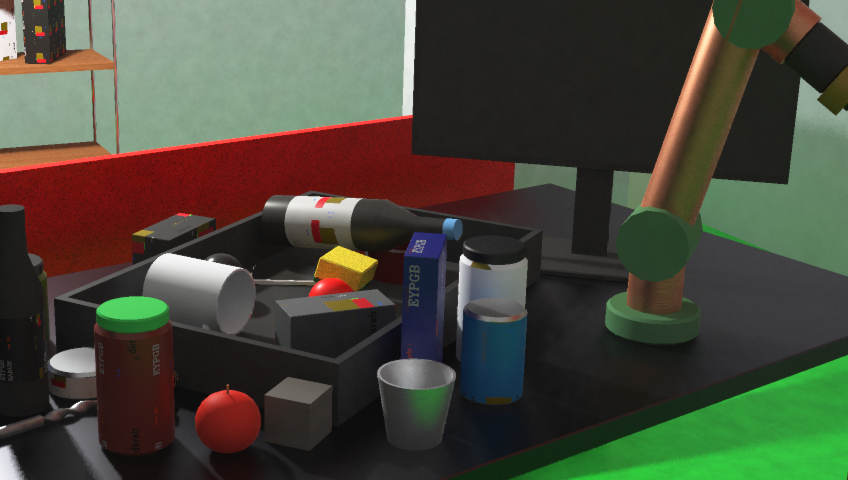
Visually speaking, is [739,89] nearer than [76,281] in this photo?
Yes

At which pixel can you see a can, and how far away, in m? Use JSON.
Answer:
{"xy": [73, 374], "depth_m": 1.502}

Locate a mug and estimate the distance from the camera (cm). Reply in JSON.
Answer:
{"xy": [201, 292], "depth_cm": 165.8}

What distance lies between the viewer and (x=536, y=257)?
1.96 meters

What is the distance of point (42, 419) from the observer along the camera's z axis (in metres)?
1.44

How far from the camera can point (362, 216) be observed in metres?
1.88

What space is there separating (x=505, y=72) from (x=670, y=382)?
23.60 inches

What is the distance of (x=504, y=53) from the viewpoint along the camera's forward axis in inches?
78.61

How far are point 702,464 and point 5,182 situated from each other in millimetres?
2013

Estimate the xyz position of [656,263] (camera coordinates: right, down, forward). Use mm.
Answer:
(300, 30, 1715)

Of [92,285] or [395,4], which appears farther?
[395,4]

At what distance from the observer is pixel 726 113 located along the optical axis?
1659 mm

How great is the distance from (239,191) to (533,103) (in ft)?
1.75

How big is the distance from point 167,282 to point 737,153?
2.820 ft

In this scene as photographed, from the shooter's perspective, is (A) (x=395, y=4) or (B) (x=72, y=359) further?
(A) (x=395, y=4)

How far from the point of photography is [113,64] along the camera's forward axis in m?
3.12

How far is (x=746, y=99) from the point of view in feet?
6.38

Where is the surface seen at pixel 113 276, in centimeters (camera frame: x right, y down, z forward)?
(-39.7, 4.7, 170.1)

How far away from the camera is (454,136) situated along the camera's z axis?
2.05 m
